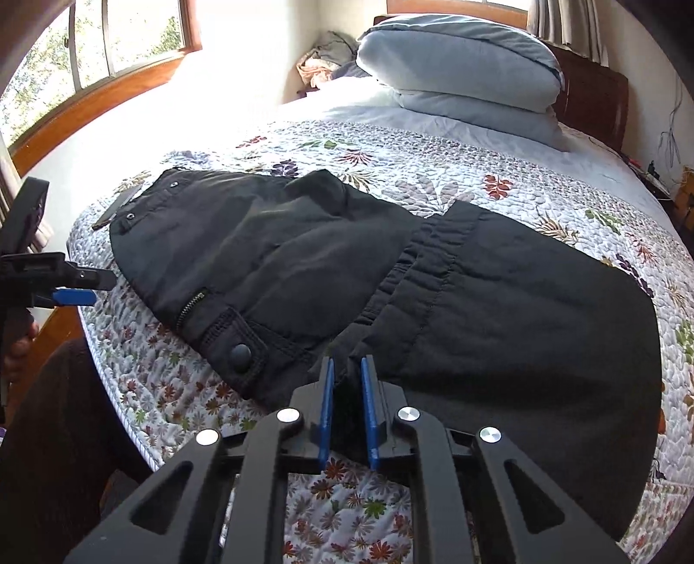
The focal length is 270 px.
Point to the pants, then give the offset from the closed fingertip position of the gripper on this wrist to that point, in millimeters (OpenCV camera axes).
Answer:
[303, 260], offset (-35, -64, 72)

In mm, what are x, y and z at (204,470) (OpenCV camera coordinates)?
(-36, 43, 49)

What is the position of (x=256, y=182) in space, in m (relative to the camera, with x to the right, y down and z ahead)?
(-0.119, -0.148, 0.313)

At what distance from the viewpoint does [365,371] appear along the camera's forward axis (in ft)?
0.342

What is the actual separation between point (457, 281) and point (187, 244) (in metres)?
0.250

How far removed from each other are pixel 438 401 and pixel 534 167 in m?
0.631

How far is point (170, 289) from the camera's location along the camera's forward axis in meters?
0.198

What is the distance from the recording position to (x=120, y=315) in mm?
229

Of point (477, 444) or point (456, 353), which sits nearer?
point (477, 444)

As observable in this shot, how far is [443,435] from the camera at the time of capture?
0.064m

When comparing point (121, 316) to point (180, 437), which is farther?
point (121, 316)

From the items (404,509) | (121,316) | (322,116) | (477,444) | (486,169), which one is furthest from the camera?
(322,116)

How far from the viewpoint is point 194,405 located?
0.566ft

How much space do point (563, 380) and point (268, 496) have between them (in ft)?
0.476

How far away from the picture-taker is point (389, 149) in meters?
0.516

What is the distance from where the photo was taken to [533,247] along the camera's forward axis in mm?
167

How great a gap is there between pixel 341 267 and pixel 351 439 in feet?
0.384

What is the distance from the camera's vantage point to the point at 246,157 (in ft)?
1.688
